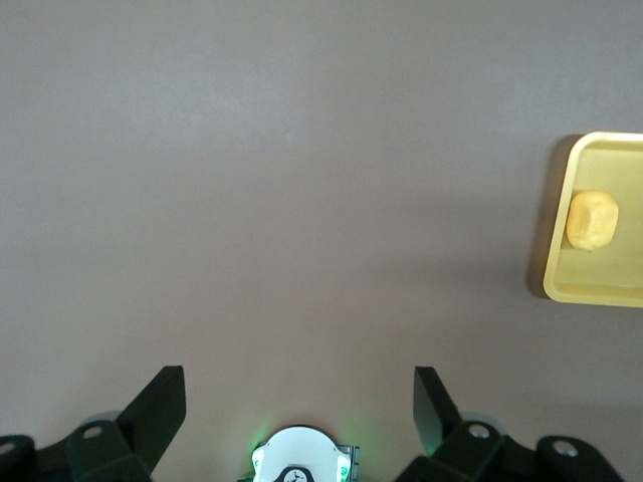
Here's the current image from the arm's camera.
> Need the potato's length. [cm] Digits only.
9.0
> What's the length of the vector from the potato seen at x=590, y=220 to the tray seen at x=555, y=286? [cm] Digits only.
11.7
